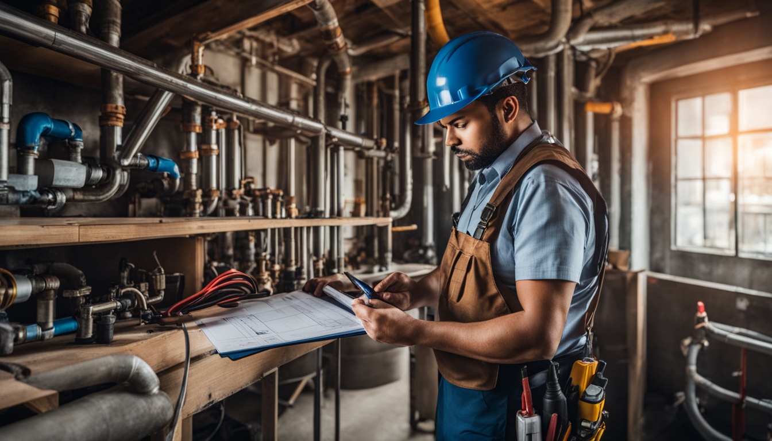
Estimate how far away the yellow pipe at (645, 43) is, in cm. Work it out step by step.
Edge pixels: (614, 48), (676, 36)
True size ≈ 40.0 cm
Size in pixels = √((676 − 614)² + (48 − 36)²) = 63 px
Focal length ≈ 410 px
Depth = focal length × true size / size in pixels = 410 × 40.0 / 63 = 260.3 cm
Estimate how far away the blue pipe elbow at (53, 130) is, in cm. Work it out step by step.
Edge pixels: (16, 132), (82, 132)
True size ≈ 17.8 cm
Size in pixels = 82 − 16 = 66 px
Depth = focal length × true size / size in pixels = 410 × 17.8 / 66 = 110.6 cm
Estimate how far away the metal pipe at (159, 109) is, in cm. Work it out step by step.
Edge pixels: (190, 53), (121, 166)
True size ≈ 43.3 cm
Size in pixels = √((190 − 121)² + (166 − 53)²) = 132 px
Depth = focal length × true size / size in pixels = 410 × 43.3 / 132 = 134.5 cm
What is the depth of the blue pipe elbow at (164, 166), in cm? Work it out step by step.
Edge pixels: (144, 155), (179, 178)
True size ≈ 15.4 cm
Size in pixels = √((179 − 144)² + (178 − 155)²) = 42 px
Depth = focal length × true size / size in pixels = 410 × 15.4 / 42 = 150.3 cm
